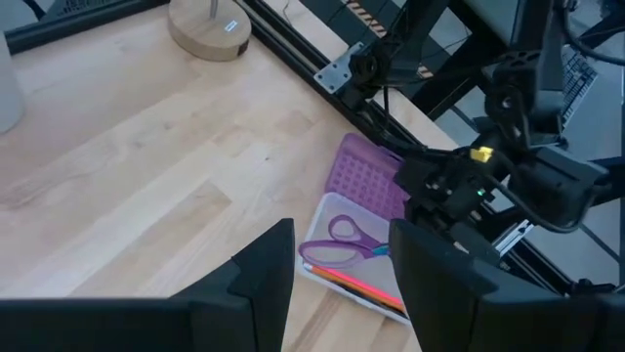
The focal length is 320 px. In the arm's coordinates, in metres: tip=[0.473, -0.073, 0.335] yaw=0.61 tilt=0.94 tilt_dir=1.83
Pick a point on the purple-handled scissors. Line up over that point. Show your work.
Purple-handled scissors: at (356, 245)
Where the gripper would land: (205, 321)
Gap right in the picture ≈ 0.201 m
Gap up in the picture ≈ 0.111 m
Picture right, in the arm's axes = (cos(yaw), sin(yaw)) = (cos(0.61), sin(0.61)) = (0.820, 0.573)
Picture up, in the arm's axes = (-sin(yaw), cos(yaw)) = (-0.573, 0.820)
Move = gap right × picture right + gap up × picture up = 0.201 × (0.820, 0.573) + 0.111 × (-0.573, 0.820) = (0.101, 0.206) m
New position = tip + move = (0.473, -0.073) + (0.101, 0.206) = (0.574, 0.133) m
Distance to move = √(0.101² + 0.206²) = 0.229 m
Lined up before moving (within 0.02 m)? 0.229 ≥ 0.02, so no
